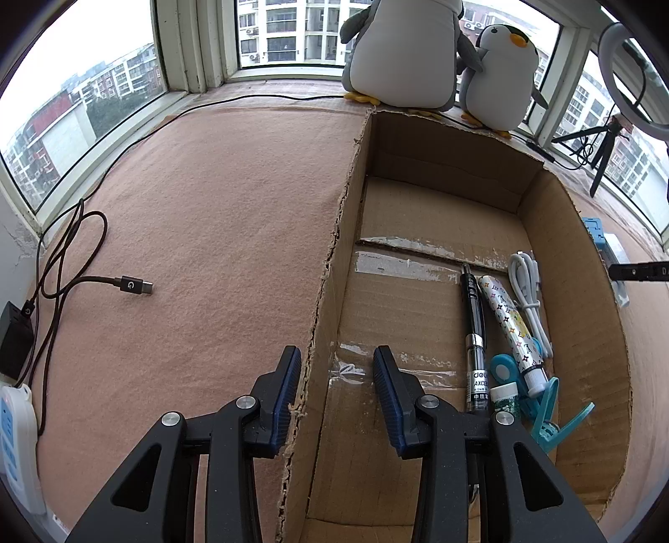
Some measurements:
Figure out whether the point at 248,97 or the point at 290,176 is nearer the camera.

the point at 290,176

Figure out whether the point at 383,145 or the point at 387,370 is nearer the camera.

the point at 387,370

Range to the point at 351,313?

14.2 centimetres

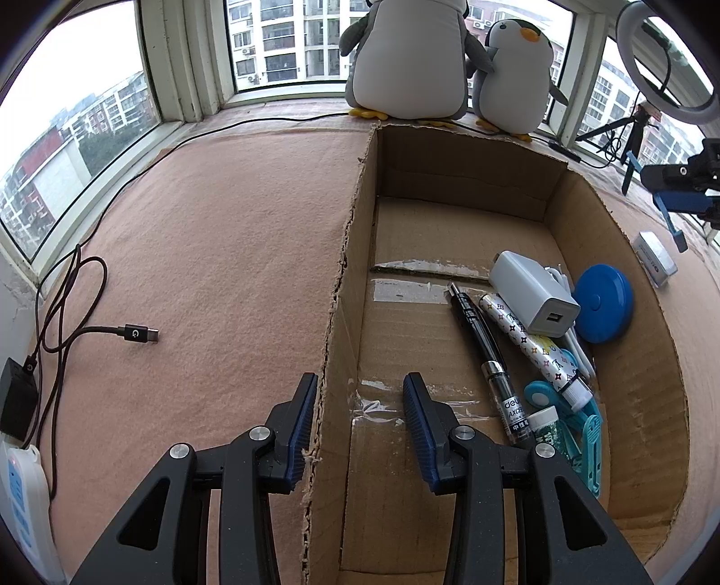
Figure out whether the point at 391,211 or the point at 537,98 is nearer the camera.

the point at 391,211

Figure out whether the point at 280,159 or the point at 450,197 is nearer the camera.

the point at 450,197

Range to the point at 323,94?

38.8 centimetres

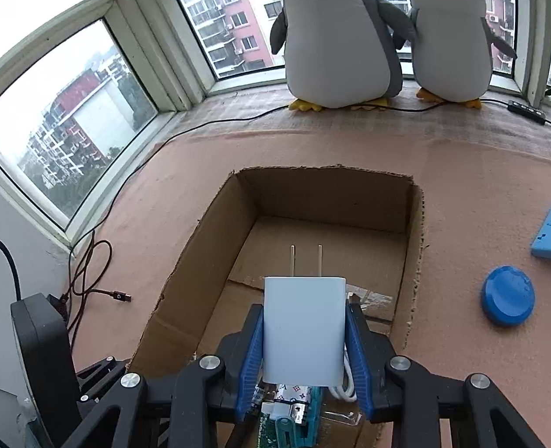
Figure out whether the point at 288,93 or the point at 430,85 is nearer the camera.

the point at 430,85

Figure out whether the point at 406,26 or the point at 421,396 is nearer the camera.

the point at 421,396

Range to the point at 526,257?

16.2 centimetres

